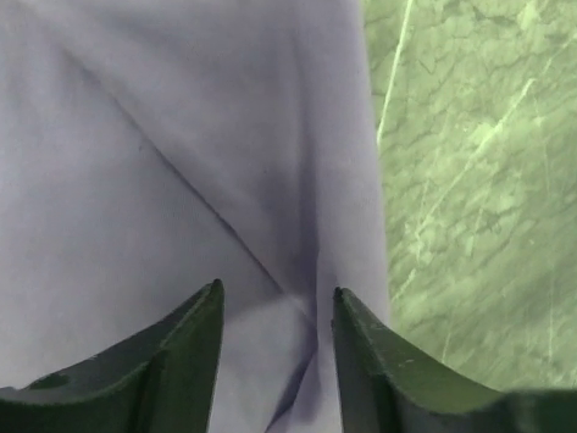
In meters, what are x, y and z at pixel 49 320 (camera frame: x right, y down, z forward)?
(-0.069, 0.030, 0.137)

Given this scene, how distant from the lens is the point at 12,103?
4.80 inches

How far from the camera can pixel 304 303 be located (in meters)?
0.185

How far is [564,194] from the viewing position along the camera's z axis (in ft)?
0.860

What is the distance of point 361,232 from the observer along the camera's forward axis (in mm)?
185

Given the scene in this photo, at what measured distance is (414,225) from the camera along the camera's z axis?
21.0cm

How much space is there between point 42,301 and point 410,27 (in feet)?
0.519

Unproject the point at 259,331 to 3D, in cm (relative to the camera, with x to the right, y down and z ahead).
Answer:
(-1.1, 4.2, 17.3)

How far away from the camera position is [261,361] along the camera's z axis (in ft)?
0.579

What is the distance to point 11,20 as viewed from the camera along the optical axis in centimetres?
11.4

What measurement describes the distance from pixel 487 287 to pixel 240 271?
0.146m

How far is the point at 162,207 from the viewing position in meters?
0.151

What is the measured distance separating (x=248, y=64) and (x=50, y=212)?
0.245ft

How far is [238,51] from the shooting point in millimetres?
151

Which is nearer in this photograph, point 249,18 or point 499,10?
point 249,18

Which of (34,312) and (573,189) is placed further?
(573,189)

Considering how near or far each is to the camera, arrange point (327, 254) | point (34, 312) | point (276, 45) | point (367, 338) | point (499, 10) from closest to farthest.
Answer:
1. point (367, 338)
2. point (34, 312)
3. point (276, 45)
4. point (327, 254)
5. point (499, 10)

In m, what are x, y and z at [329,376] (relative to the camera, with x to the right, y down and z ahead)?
(0.017, 0.063, 0.186)

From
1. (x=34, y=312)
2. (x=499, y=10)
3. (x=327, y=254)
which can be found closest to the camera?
(x=34, y=312)

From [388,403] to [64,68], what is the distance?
11.6cm

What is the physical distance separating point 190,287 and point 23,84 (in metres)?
0.076

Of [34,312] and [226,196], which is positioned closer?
[34,312]
